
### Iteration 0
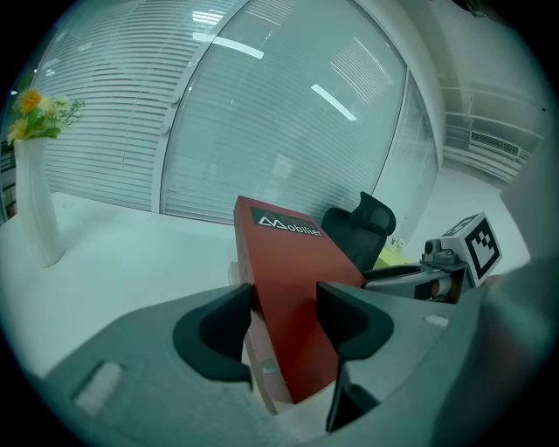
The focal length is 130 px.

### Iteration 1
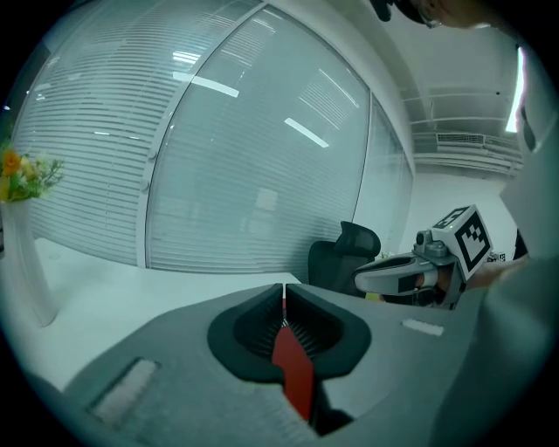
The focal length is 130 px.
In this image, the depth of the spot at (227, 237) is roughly 0.485 m.
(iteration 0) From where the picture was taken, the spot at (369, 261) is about 0.707 m away.
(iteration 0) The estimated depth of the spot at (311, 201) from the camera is 0.625 m.
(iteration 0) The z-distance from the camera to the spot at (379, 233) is 0.661 m.
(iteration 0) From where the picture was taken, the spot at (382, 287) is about 0.117 m away.
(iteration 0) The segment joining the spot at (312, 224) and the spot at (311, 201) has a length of 0.450 m.
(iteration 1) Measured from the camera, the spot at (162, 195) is 0.341 m away.
